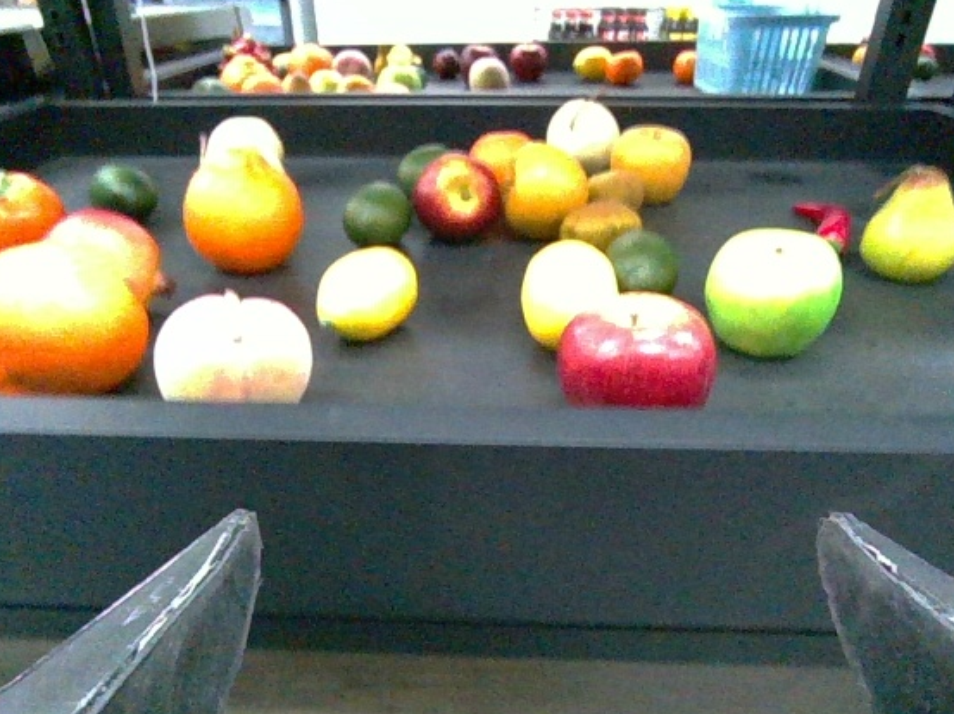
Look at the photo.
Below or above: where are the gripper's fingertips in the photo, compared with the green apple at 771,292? below
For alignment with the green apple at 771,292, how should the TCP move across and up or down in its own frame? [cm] 17.5 cm right and 9.5 cm down
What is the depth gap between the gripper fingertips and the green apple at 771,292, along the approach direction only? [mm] about 326 mm
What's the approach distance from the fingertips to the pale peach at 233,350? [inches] about 9.2 in
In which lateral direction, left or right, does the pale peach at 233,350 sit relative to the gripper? left
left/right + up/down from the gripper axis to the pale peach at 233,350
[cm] 13.2 cm left and 8.9 cm down
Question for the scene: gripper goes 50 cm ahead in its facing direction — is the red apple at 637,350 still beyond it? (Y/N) N
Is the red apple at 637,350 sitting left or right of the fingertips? right
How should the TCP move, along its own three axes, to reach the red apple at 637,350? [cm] 7.2 cm right, 9.0 cm down and 23.5 cm forward
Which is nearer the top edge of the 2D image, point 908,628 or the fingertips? the fingertips
